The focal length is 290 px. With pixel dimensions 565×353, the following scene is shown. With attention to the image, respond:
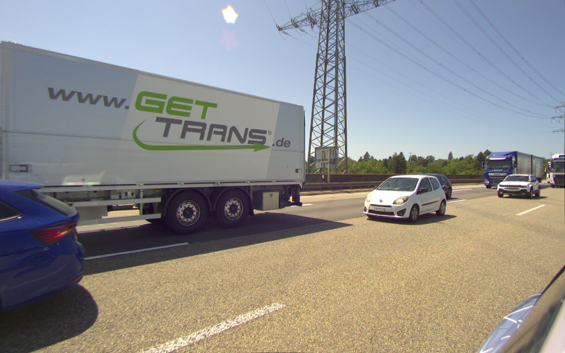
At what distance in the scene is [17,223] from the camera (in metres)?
2.75

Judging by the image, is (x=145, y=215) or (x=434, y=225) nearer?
(x=145, y=215)

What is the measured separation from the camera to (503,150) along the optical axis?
32080mm

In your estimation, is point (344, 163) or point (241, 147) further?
point (344, 163)

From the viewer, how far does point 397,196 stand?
9.13m

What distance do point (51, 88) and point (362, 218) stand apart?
8800 mm

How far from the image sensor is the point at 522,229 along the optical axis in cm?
783

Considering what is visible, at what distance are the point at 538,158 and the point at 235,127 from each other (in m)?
46.0

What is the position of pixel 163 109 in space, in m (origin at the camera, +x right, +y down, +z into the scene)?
(-2.65, -1.39, 6.69)

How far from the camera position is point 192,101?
7125 millimetres

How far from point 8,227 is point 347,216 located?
29.8ft

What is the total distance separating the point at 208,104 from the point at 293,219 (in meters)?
4.45

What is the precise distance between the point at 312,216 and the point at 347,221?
134 centimetres

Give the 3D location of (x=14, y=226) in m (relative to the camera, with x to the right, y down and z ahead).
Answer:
(-2.47, 0.48, 2.73)

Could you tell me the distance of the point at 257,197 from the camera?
890 cm

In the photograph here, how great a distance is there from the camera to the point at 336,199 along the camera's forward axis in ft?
55.8

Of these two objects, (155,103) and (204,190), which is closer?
(155,103)

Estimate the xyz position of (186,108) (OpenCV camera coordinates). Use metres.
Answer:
(-2.22, -1.50, 7.03)

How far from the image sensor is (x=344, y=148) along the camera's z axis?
62518mm

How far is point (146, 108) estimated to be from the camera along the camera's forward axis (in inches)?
254

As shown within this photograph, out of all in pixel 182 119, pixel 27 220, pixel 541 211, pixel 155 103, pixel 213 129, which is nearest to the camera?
pixel 27 220

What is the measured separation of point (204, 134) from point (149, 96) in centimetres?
150

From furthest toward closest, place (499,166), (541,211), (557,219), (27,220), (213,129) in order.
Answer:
(499,166), (541,211), (557,219), (213,129), (27,220)
